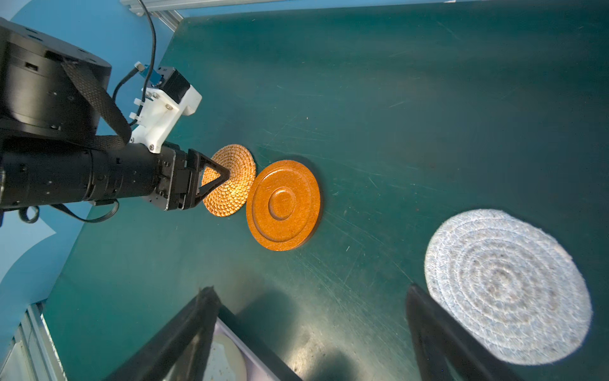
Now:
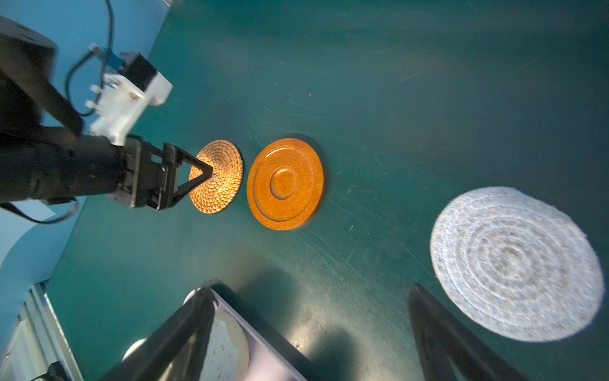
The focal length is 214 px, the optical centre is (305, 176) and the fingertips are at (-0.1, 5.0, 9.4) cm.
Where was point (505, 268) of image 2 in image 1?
[496, 290]
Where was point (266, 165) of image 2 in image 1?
[265, 186]
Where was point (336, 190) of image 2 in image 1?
[333, 211]
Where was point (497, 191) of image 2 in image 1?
[486, 214]
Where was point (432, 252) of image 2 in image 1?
[426, 273]
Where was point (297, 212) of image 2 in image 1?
[294, 232]
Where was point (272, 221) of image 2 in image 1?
[270, 242]
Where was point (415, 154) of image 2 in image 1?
[408, 176]
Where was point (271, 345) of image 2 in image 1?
[269, 368]
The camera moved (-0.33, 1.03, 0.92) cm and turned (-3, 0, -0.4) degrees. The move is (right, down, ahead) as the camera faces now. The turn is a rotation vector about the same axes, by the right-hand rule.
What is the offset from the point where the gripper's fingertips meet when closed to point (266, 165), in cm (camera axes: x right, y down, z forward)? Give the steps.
In image 1: (265, 186)
Lens distortion: small, but non-square pixels can throw off triangulation
Estimated depth ~ 28.6 cm
Right of the camera = (x - centre x) * depth / focal length = (266 - 305) * 28.6 / 214 = -5.2 cm
Down from the camera = (y - centre y) * depth / focal length = (165 - 176) * 28.6 / 214 = -1.5 cm
From the fingertips = (right, down, depth) - fingertips = (-5.2, -1.5, 28.6) - (-0.1, 5.0, 9.4) = (-5.1, -6.5, 19.2) cm
Between the fingers? no
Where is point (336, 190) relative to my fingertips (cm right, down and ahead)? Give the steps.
In image 1: (333, 211)
Lens distortion: small, but non-square pixels can throw off triangulation
Estimated depth ~ 24.6 cm
Right of the camera = (x - centre x) * depth / focal length = (336 - 305) * 24.6 / 214 = 3.6 cm
Down from the camera = (y - centre y) * depth / focal length = (190 - 176) * 24.6 / 214 = 1.6 cm
From the fingertips = (right, down, depth) - fingertips = (3.6, 1.6, 24.6) - (-0.1, 5.0, 9.4) = (3.7, -3.4, 15.2) cm
Between the fingers? no
